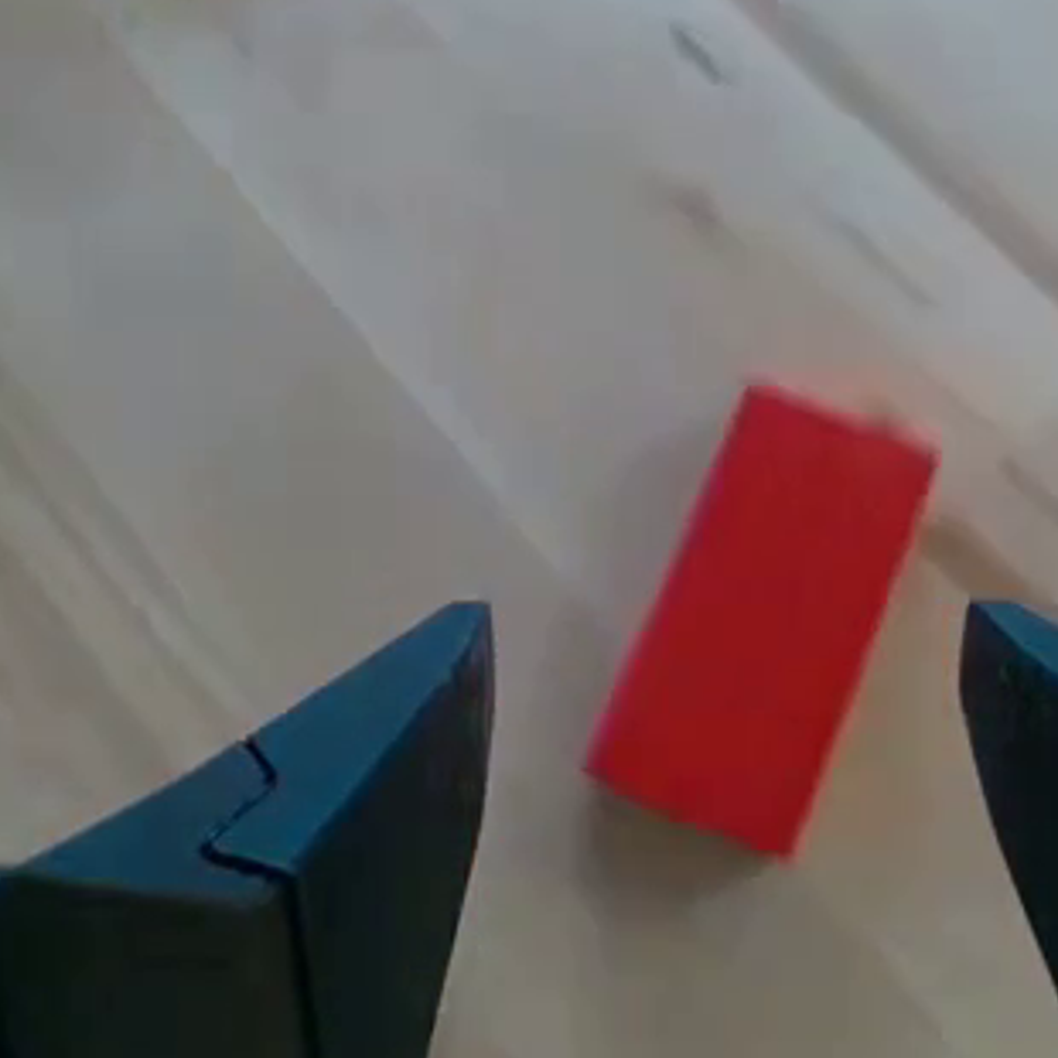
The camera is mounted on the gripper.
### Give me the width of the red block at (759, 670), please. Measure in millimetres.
About 31 millimetres, judging by the image.

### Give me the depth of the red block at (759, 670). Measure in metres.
Somewhere near 0.152 metres.

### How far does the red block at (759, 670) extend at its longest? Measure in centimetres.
Roughly 6.2 centimetres at its longest.

